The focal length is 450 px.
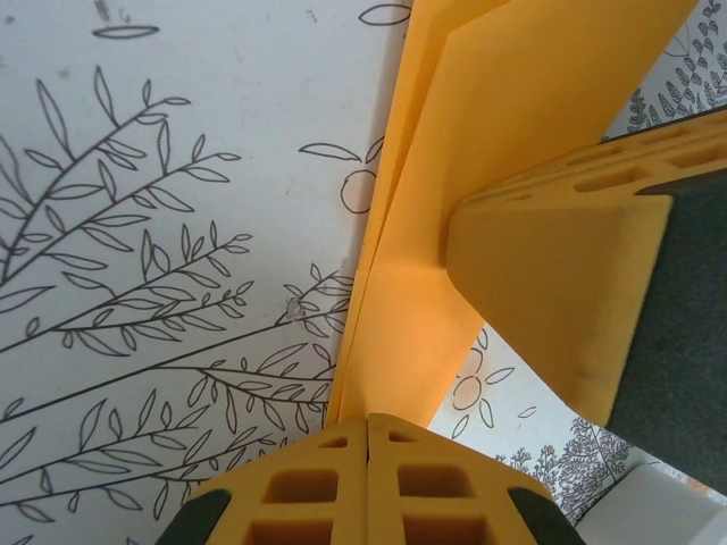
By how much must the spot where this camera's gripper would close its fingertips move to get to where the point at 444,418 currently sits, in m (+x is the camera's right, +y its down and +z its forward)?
(0.019, 0.000, 0.014)

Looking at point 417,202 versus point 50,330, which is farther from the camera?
point 417,202

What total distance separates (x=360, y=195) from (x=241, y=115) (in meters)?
0.025

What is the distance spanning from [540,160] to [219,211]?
0.228ft

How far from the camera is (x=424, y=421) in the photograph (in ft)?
0.336

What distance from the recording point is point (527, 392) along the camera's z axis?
124mm

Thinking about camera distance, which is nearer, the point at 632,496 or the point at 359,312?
the point at 359,312

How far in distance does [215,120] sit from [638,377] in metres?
0.071

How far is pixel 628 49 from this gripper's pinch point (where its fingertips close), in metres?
0.104

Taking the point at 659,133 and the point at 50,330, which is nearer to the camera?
the point at 50,330

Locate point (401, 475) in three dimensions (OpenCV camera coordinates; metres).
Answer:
(0.007, 0.032, 0.070)

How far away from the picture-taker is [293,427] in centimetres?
8.6

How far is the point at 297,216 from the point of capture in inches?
3.04

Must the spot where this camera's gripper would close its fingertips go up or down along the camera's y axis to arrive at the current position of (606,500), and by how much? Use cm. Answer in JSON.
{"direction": "down", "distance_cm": 4.7}

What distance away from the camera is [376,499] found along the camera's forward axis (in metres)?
0.061

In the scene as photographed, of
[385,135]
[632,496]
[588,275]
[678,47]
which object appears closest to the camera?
[588,275]

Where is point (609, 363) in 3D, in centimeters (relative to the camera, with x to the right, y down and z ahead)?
(3.5, 1.3, 6.2)

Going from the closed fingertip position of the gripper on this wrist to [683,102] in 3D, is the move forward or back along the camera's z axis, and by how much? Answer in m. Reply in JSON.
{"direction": "forward", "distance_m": 0.040}

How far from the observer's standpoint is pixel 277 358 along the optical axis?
81 mm

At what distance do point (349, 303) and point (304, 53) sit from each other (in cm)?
4.4

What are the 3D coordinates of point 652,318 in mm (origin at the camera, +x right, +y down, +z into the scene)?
(38, 6, 58)

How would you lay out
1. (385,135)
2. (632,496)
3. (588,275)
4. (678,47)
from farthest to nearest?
(632,496) > (678,47) > (385,135) > (588,275)

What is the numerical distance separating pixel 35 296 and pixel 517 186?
81 mm

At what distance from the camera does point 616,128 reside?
0.118 meters

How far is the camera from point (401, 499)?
60 millimetres

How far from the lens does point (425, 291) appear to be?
0.302ft

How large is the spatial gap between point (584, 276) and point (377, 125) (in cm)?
4.4
